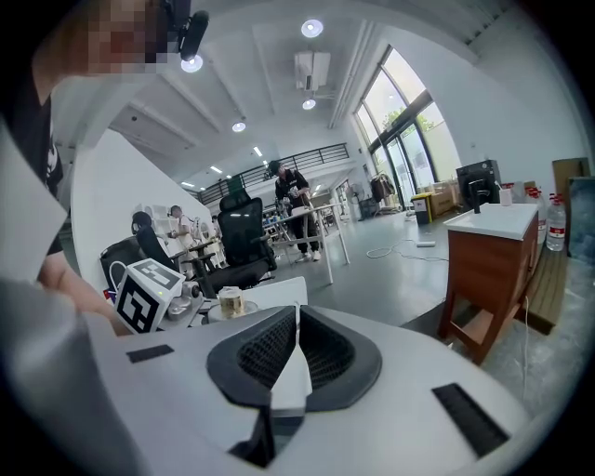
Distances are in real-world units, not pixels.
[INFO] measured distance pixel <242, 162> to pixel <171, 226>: 5.36m
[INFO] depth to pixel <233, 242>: 1.31m
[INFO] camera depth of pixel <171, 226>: 2.56m
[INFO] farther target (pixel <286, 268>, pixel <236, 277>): Pixel <286, 268>
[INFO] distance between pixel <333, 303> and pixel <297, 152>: 6.97m
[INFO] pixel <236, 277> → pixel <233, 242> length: 0.56m
